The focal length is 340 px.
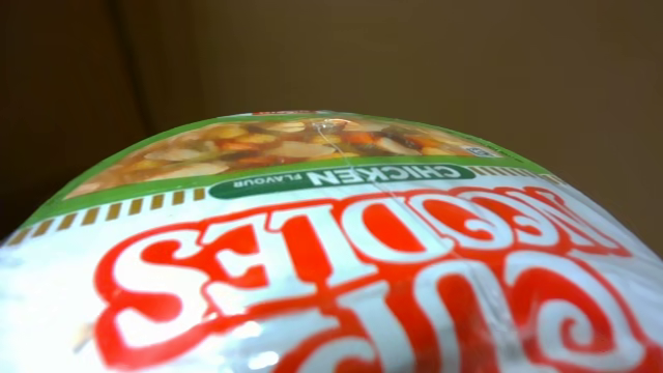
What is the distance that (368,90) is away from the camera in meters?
0.49
